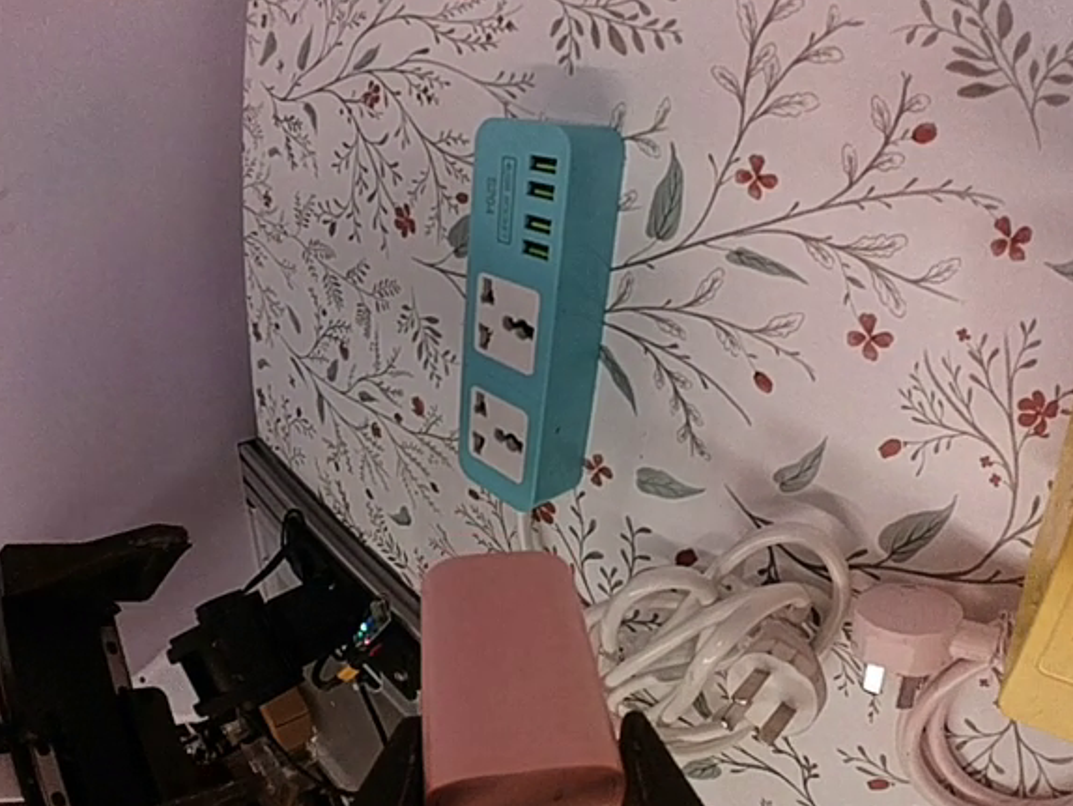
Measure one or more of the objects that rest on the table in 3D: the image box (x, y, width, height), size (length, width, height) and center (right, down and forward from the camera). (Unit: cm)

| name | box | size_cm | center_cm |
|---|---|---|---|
| blue power strip | [460, 120, 164, 391] | [15.2, 5.0, 3.1] | [0.1, -3.4, 25.4] |

